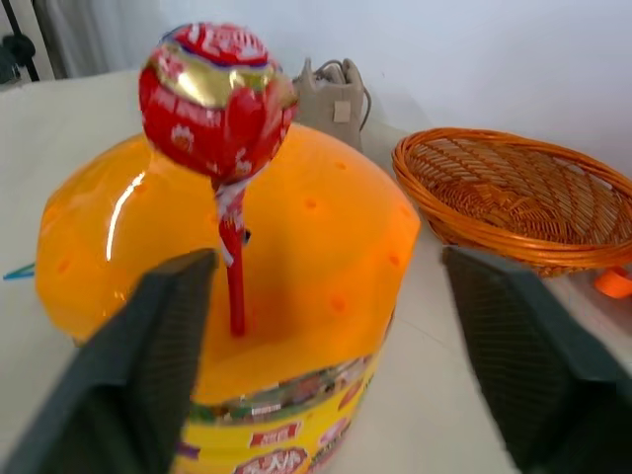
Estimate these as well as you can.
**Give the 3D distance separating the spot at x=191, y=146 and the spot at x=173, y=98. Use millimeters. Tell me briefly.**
Somewhere around 9 mm.

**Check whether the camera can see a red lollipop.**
Yes

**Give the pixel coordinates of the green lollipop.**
I can't see the green lollipop here.

